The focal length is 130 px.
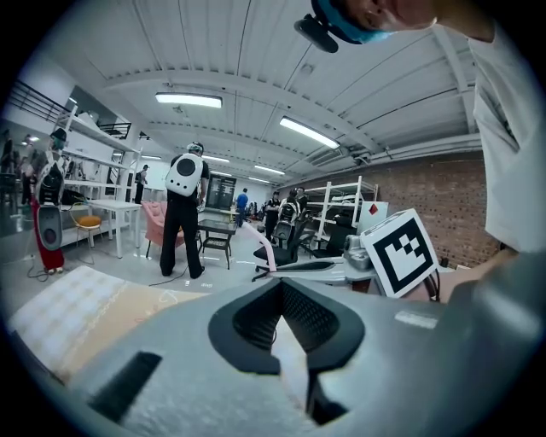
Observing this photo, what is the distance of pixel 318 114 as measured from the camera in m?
1.75

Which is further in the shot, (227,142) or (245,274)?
(227,142)

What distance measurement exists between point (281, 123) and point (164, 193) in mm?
5913

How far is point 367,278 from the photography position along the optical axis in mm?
108

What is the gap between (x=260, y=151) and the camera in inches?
160.89

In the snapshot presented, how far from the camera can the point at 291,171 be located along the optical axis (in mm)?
4952

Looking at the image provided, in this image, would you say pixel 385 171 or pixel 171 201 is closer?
pixel 171 201

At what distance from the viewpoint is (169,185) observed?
1.11m

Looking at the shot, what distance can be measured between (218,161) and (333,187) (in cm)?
458.8

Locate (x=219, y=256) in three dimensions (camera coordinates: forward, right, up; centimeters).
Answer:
(227.5, -105.4, -74.4)

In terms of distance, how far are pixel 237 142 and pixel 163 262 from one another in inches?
134.01

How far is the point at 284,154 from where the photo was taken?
3726 millimetres

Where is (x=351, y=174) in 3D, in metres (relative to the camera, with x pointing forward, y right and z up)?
(3.225, 2.138, 1.197)

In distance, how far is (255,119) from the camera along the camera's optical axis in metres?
2.50

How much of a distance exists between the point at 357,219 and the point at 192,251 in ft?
9.56

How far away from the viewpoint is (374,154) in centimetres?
236.0

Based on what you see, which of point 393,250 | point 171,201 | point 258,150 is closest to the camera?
point 393,250
